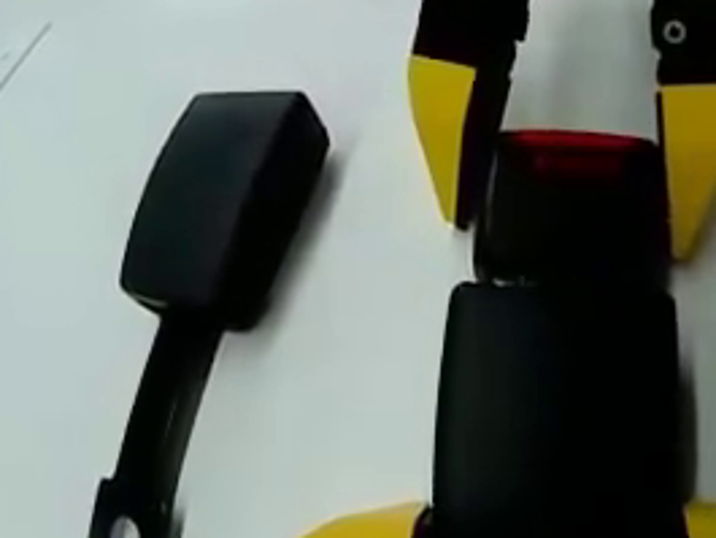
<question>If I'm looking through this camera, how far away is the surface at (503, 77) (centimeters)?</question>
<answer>15.1 cm</answer>
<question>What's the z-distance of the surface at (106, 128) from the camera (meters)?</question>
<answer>0.258 m</answer>
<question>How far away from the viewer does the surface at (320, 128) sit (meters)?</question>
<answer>0.187 m</answer>
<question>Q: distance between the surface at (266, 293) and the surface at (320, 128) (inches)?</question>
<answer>2.2 in</answer>
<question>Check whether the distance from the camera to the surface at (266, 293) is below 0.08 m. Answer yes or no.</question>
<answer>no</answer>
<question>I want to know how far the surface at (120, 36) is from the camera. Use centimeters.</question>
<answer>31.2 cm</answer>
